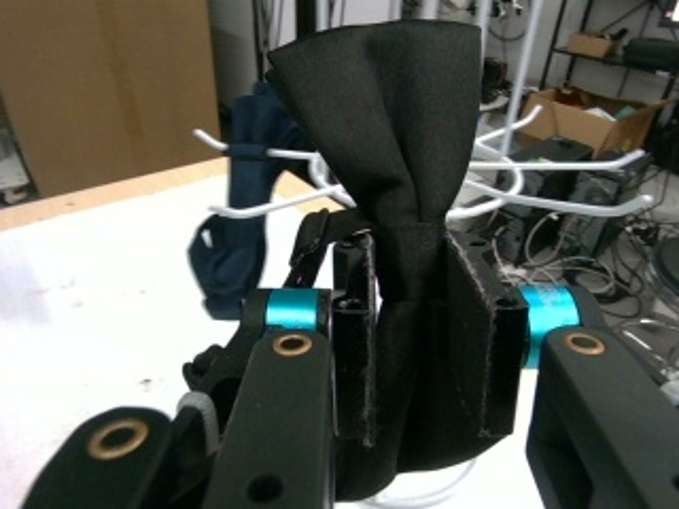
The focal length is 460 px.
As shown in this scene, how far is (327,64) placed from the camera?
3.94 inches

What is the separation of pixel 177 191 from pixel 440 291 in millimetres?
582

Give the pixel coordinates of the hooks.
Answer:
(548, 168)

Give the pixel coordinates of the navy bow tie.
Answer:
(238,249)

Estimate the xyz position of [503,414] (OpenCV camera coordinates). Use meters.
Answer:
(0.030, 0.029, 0.083)

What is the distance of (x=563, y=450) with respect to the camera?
68 millimetres

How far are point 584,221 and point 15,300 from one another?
171.0 centimetres

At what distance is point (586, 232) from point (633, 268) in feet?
0.701

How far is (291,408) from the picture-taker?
58 millimetres

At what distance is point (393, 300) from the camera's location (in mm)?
107

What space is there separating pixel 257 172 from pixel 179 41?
6.698 feet

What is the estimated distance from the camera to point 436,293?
0.352 ft

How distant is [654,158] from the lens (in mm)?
2435

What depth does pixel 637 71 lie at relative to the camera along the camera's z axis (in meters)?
2.596

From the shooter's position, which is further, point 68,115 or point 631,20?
point 631,20

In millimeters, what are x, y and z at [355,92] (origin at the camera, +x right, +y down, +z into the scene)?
(4, -36, 101)

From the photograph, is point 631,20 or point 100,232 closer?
point 100,232

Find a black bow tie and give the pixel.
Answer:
(410,160)

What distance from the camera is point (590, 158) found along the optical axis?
1.639 m

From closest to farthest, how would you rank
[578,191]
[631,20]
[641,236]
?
[578,191] → [641,236] → [631,20]
